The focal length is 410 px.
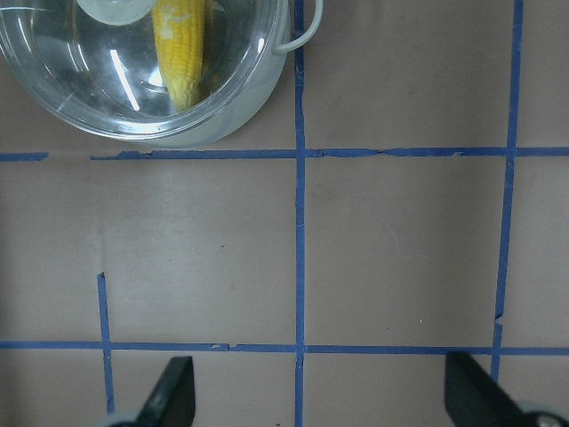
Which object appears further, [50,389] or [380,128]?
[50,389]

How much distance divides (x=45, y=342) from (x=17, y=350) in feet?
0.14

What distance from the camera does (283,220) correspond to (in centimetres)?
48.7

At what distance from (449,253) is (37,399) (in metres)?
0.56

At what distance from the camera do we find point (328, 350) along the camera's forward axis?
0.51m

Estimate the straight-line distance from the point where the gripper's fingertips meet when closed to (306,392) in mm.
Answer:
395

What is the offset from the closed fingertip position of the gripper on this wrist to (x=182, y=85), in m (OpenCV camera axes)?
(-0.112, -0.178, 0.229)

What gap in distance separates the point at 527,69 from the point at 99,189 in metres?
0.51

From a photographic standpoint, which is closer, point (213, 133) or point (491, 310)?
point (213, 133)

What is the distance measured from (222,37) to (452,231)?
1.093 ft

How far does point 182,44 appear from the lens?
1.236ft

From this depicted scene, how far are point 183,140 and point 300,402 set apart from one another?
354 mm

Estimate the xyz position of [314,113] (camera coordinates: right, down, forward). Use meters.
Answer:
(0.028, -0.111, 0.468)

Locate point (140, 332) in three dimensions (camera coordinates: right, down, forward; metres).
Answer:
(-0.188, 0.153, 0.515)

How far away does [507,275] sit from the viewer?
483 mm

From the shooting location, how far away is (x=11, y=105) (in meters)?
0.48

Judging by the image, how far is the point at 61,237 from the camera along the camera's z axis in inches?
19.81

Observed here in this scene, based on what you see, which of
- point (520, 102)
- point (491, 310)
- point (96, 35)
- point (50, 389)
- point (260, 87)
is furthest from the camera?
point (50, 389)

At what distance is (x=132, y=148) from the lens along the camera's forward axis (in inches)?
19.03

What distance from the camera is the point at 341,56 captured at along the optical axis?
0.46 m

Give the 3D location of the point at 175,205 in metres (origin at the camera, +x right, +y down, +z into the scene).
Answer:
(-0.137, -0.006, 0.491)

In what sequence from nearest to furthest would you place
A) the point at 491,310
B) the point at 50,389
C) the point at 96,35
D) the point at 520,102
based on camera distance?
1. the point at 96,35
2. the point at 520,102
3. the point at 491,310
4. the point at 50,389

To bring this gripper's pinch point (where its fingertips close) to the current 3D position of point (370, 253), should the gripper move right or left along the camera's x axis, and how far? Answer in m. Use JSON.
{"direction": "right", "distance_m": 0.084}

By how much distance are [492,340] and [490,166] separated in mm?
209

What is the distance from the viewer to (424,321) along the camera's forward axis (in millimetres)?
496

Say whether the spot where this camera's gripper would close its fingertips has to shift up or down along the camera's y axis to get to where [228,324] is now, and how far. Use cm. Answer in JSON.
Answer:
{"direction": "down", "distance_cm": 8.0}

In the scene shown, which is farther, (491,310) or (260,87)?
(491,310)
